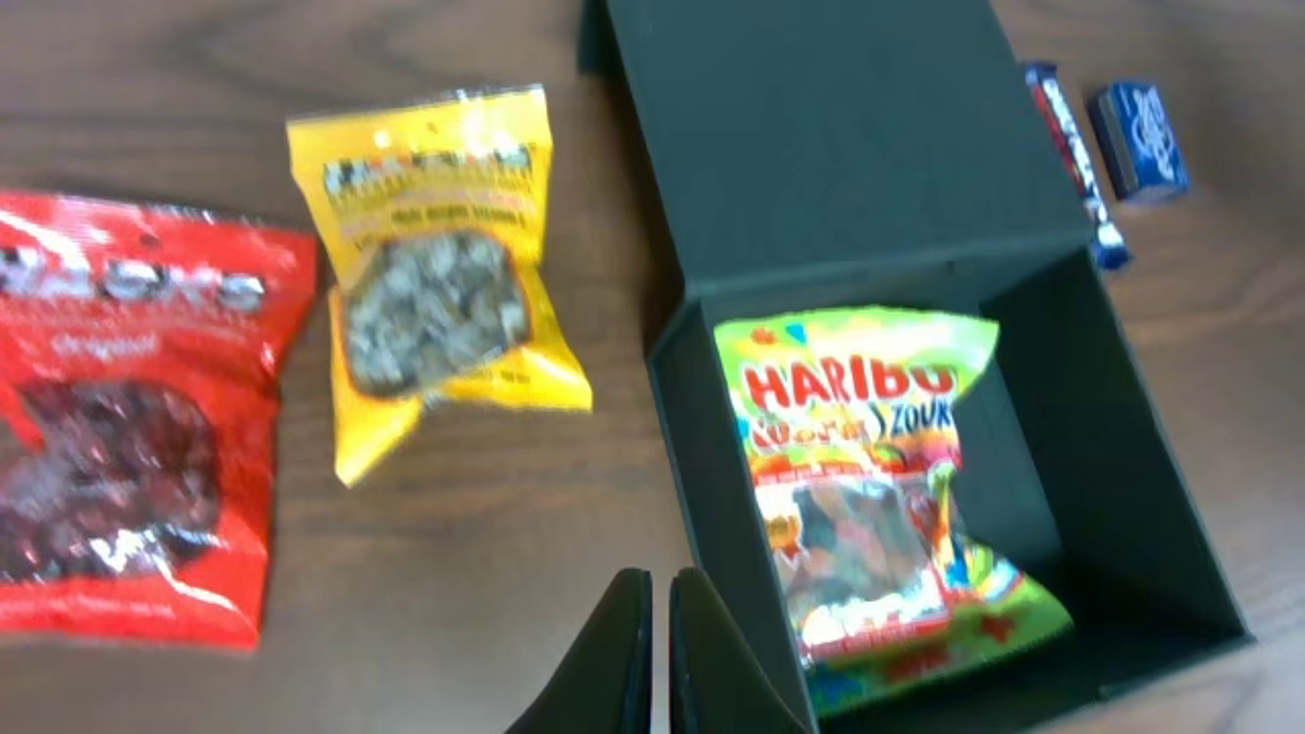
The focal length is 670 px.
Give three numbers, x, y, z, in metres: the position of the lid relative to the camera, with axes x right, y up, z backward. Answer: (0.083, 0.099, -0.286)
